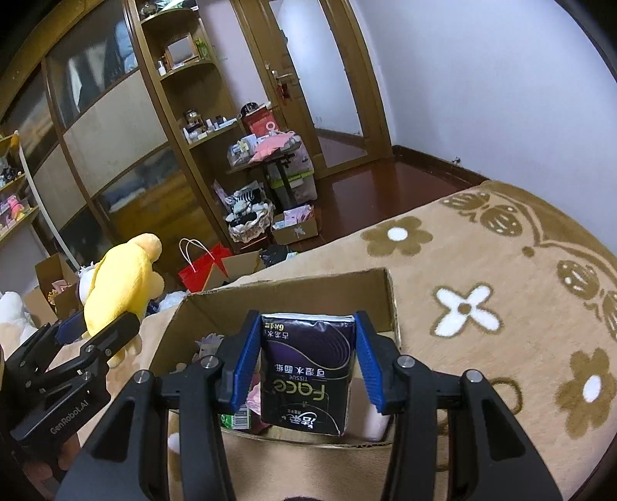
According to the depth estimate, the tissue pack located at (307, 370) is 0.104 m from the camera.
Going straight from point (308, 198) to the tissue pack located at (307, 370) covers 1.545 m.
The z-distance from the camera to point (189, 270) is 0.864 m.
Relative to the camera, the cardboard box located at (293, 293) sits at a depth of 0.233 m.
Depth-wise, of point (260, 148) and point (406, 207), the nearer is point (260, 148).
